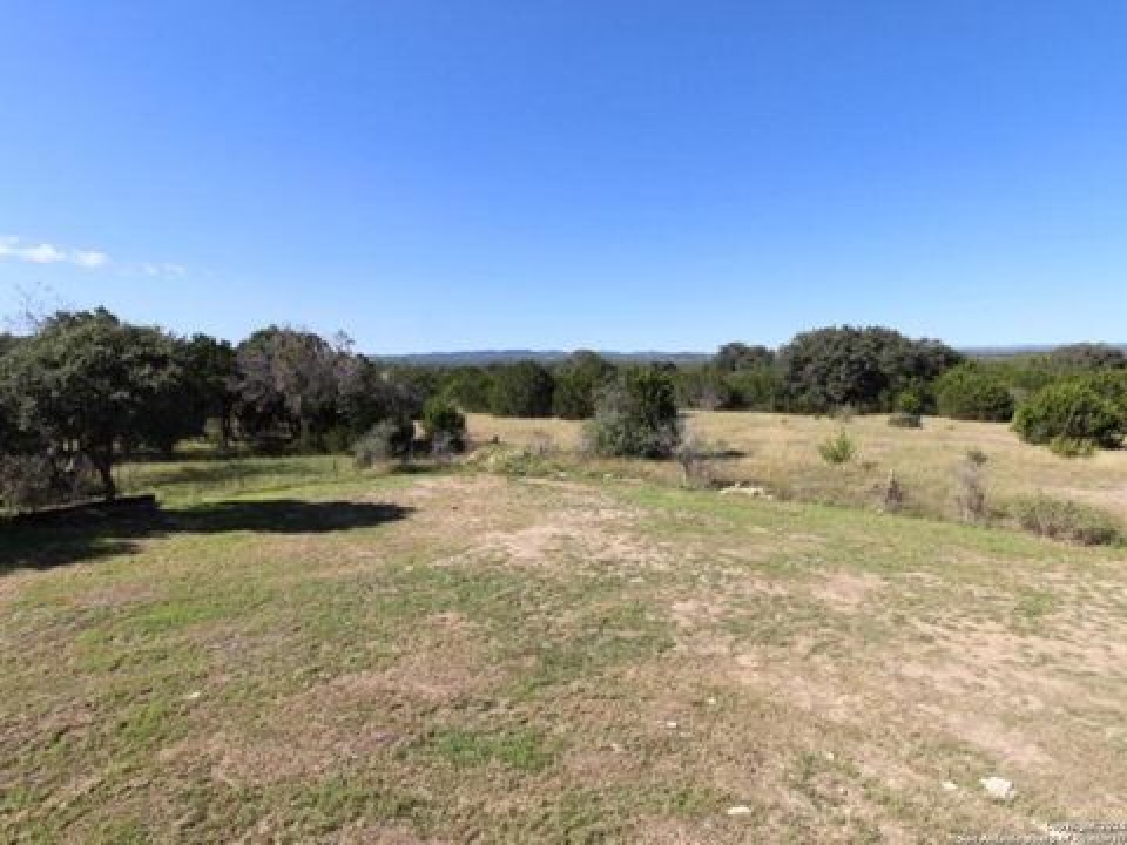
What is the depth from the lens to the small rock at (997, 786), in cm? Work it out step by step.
Edges: (981, 788), (1015, 788)
Physical size across the view ~ 19.6 cm
Size in the image = 1015 - 981 = 34 px
Focal length ~ 720 px
Depth = focal length * physical size / size in the image = 720 * 19.6 / 34 = 415.1 cm
